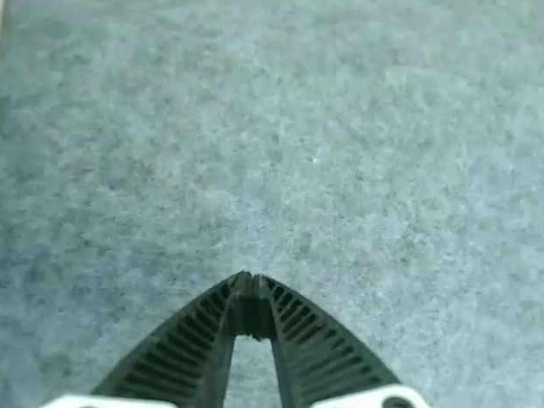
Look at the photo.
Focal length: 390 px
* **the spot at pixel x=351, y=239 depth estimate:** 0.16 m
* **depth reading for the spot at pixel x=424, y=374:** 0.15 m
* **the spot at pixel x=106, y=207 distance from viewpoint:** 0.15 m
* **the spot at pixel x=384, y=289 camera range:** 0.15 m
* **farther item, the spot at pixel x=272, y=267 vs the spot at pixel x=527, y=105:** the spot at pixel x=527, y=105
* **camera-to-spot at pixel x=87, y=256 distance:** 0.14 m
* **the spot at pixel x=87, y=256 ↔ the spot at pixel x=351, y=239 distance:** 0.10 m
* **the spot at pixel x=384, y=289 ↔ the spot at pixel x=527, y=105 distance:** 0.12 m
